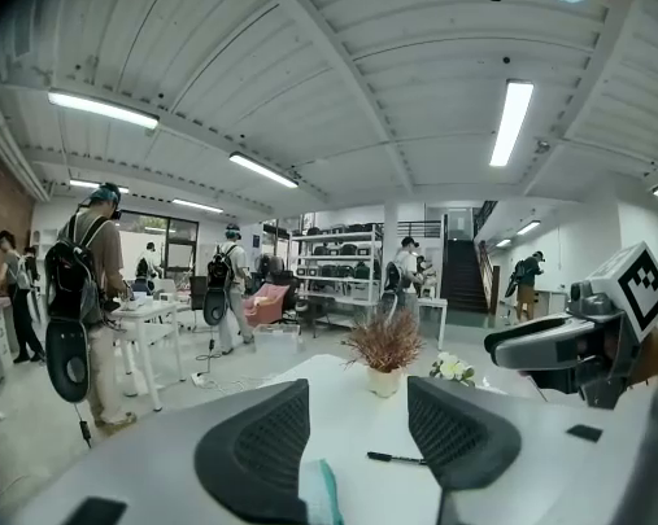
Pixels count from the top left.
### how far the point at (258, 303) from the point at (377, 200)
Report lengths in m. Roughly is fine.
~2.9 metres.

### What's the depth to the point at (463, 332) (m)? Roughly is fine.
~3.1 metres.

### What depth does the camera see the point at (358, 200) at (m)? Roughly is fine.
~4.0 metres.

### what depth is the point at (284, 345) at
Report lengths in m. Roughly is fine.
~2.5 metres.

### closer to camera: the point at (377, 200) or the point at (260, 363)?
The point at (260, 363).

